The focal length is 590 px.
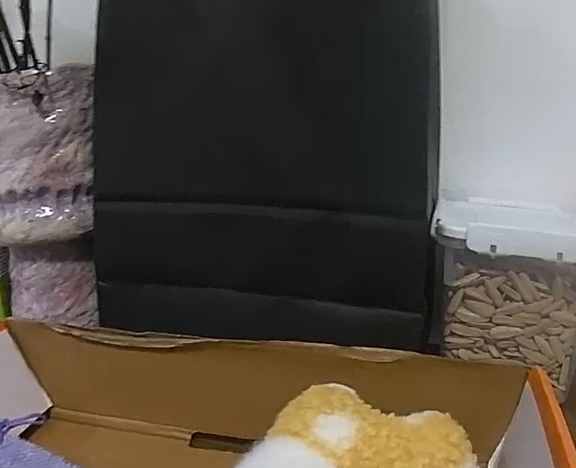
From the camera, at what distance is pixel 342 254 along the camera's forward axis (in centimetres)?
39.1

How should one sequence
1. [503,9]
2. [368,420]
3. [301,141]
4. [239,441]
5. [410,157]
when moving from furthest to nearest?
[503,9] > [301,141] > [410,157] > [239,441] > [368,420]

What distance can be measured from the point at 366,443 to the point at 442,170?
0.285m

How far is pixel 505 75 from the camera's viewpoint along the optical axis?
1.443 feet

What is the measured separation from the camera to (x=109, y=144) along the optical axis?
43.4 cm

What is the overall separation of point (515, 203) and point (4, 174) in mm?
418

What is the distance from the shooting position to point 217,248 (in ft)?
1.383

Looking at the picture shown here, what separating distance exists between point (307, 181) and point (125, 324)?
0.187 m

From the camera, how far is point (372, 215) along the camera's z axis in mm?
378

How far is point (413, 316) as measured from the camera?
38.2 centimetres

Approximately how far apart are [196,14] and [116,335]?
0.754 feet

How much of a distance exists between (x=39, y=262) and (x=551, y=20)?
1.545 ft

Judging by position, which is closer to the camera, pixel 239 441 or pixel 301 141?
pixel 239 441

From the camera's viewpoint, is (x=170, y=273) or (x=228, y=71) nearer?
(x=228, y=71)

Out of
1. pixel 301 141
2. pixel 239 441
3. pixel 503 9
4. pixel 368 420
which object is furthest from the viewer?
pixel 503 9

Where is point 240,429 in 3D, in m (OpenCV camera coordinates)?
(-0.029, 0.114, 0.331)

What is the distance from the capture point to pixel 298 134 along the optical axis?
1.276 ft

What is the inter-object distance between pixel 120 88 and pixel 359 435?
31.0 cm

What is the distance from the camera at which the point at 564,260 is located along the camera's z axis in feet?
1.114

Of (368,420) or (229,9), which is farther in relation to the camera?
(229,9)

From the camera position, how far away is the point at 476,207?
42.9 cm

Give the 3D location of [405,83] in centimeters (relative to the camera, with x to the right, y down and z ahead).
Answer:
(7.1, -9.5, 35.1)

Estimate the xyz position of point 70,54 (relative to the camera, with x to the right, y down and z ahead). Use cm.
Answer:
(-21.7, -19.0, 55.2)
